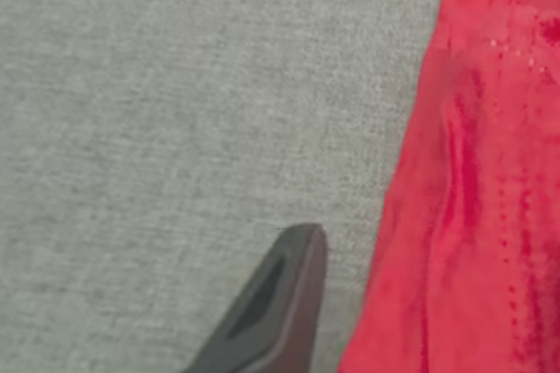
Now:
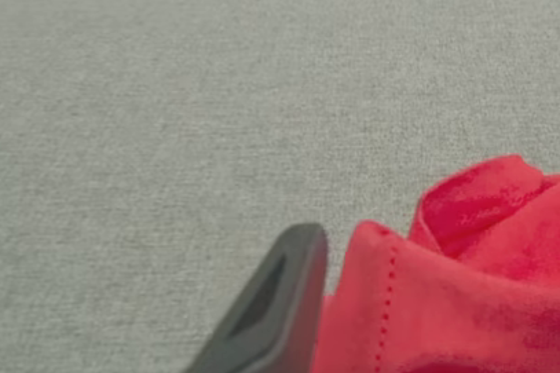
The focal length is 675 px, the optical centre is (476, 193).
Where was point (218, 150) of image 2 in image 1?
[234, 23]
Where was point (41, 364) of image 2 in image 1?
out of view
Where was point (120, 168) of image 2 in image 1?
[88, 29]
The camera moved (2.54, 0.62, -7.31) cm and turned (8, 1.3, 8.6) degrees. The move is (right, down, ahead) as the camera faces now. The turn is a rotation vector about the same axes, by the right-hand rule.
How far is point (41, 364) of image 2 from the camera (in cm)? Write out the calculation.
Same point in image 1: out of view, so can't triangulate
Depth by eye ≈ 16.5 cm
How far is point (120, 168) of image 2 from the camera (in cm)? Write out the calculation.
Same point in image 1: (88, 29)
Lens distortion: too large to triangulate
Depth by eye ≈ 22.4 cm
